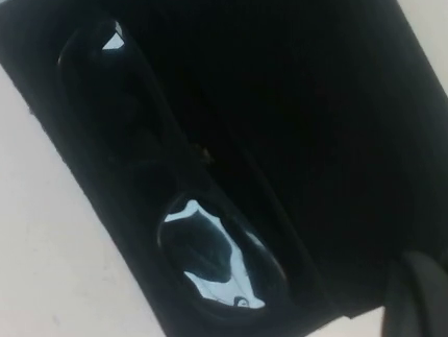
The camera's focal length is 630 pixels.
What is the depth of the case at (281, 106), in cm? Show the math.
True size ≈ 13.7 cm
Opposite edges: (93, 207), (414, 36)
Apparent size = √((414 - 93)² + (207 - 36)²) = 364 px
Depth = focal length × true size / apparent size = 630 × 13.7 / 364 = 23.7 cm
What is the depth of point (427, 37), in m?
0.282
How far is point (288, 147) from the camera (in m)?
0.240
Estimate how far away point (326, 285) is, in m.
0.245
